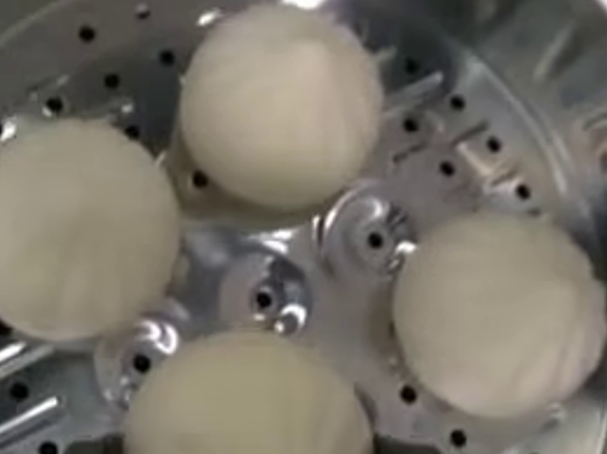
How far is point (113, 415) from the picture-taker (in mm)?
261

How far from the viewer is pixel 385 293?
0.995 feet

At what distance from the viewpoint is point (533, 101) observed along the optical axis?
322mm

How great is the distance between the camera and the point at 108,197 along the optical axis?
0.800 feet

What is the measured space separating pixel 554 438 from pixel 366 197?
4.51 inches

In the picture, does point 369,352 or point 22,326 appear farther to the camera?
point 369,352

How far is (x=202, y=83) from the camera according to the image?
0.279m

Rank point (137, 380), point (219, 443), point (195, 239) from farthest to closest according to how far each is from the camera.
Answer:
point (195, 239) → point (137, 380) → point (219, 443)

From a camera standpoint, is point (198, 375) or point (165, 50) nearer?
point (198, 375)

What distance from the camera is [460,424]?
29.4 cm

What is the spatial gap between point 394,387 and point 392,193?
76 mm

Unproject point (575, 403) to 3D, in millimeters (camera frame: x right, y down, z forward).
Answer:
(101, 67, 301)

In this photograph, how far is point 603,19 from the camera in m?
0.284

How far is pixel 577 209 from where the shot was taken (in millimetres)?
318

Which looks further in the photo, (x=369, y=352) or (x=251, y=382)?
(x=369, y=352)

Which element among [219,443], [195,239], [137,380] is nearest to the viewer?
[219,443]

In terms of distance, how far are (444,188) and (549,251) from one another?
0.057 m

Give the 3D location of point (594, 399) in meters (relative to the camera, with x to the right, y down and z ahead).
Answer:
(0.108, 0.065, 0.301)

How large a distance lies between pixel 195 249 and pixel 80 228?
0.059 m

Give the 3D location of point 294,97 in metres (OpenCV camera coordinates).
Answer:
(-0.004, -0.045, 0.275)

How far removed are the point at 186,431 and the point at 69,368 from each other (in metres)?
0.059

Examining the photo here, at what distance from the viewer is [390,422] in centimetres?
28.9

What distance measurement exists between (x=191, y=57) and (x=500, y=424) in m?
0.185
